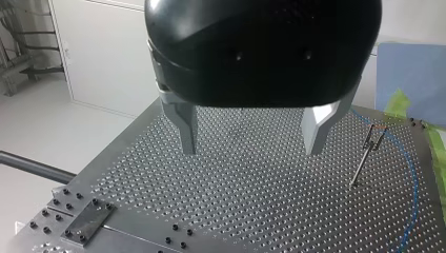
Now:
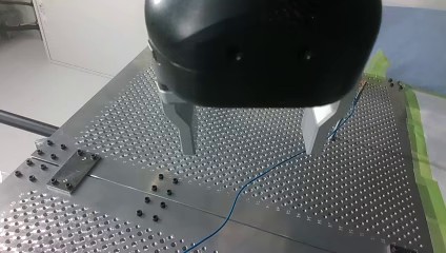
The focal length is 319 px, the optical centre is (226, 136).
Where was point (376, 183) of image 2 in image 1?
[403, 234]
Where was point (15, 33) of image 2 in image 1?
[41, 75]
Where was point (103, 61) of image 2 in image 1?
[123, 101]
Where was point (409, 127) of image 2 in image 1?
[435, 169]
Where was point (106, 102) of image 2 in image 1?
[124, 148]
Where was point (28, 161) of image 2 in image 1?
[44, 212]
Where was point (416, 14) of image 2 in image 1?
[434, 51]
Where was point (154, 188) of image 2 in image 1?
[167, 240]
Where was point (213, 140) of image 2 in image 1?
[228, 186]
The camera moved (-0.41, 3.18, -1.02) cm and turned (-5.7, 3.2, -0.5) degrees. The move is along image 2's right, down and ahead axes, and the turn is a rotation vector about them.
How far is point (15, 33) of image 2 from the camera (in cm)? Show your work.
Same point in image 1: (41, 75)
Lens distortion: small
Without the rotation = (41, 75) rotated by (5.7, -3.2, 0.5) degrees = (12, 37)
Disparity in y = 37 - 33 = 4 px, too small to triangulate
Depth by eye: about 225.6 cm
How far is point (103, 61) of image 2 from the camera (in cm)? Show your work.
Same point in image 1: (123, 101)
Lens distortion: small
Without the rotation = (123, 101) rotated by (5.7, -3.2, 0.5) degrees = (102, 66)
Disparity in y = 66 - 61 = 5 px, too small to triangulate
Depth by eye: about 195.1 cm
